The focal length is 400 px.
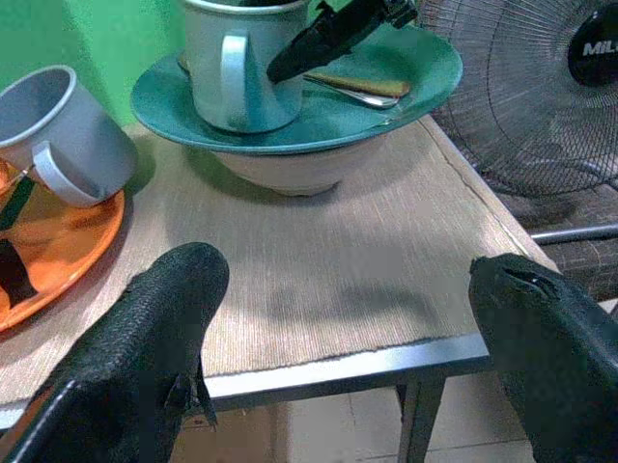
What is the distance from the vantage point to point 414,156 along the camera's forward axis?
0.323 meters

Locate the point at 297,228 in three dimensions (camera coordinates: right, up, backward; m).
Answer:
(-0.010, 0.003, -0.272)

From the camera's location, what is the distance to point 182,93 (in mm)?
273

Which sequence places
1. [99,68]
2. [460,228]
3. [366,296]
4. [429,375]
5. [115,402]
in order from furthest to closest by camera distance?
[99,68] → [460,228] → [366,296] → [429,375] → [115,402]

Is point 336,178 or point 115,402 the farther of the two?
point 336,178

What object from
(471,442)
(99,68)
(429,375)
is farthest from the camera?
(471,442)

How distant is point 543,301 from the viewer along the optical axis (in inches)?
2.85

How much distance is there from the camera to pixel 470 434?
0.750m

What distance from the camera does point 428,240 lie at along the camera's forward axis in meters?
0.252

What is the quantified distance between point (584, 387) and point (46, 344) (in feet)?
0.829

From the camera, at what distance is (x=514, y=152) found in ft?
2.012

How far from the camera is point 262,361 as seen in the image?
200mm

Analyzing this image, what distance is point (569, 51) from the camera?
483mm

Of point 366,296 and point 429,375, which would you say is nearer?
point 429,375

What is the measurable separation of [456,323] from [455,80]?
138 mm

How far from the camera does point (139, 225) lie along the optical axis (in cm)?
28.9

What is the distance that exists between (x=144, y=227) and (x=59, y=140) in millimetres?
77

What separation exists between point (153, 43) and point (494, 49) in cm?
40.3

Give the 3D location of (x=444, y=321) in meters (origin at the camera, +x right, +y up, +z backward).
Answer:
(0.069, -0.047, -0.207)

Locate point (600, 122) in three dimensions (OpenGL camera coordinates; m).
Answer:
(0.409, 0.156, -0.558)

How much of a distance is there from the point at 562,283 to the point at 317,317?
0.153 meters

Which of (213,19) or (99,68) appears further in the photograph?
(99,68)

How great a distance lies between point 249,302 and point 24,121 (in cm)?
21.6
